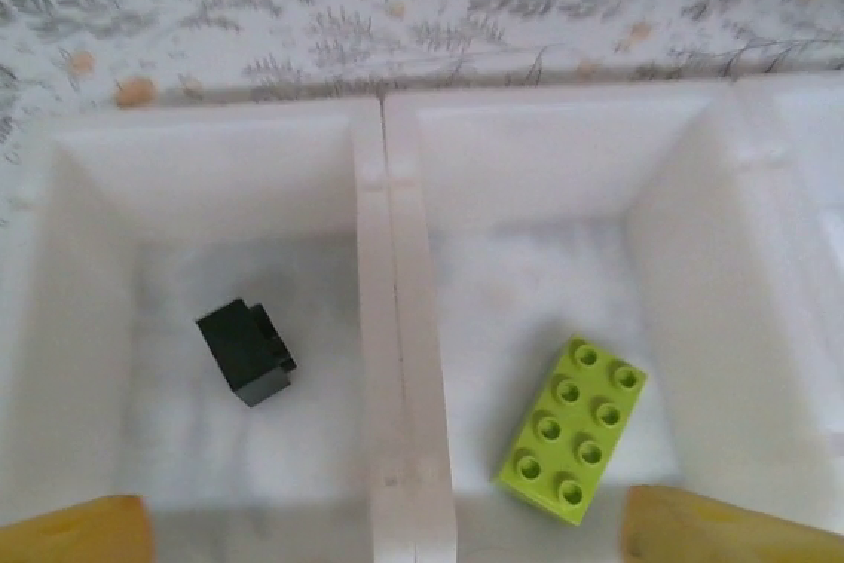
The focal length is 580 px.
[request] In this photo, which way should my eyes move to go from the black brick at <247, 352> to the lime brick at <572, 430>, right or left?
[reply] right
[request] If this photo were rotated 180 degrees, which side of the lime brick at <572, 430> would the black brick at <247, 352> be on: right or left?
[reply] right
